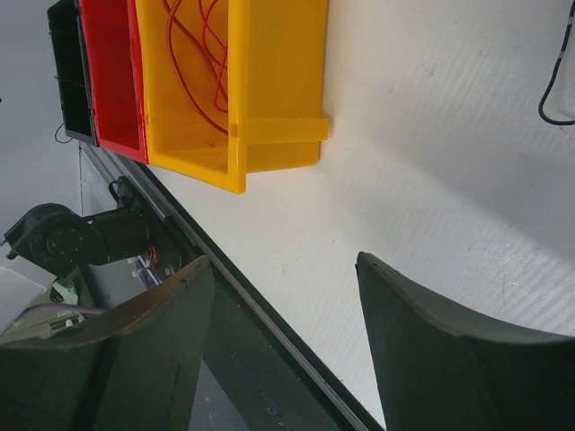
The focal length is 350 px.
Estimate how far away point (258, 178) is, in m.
0.304
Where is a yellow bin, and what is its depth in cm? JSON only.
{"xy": [276, 127], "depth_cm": 20.2}
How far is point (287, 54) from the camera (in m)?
0.202
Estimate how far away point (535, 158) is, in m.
0.158
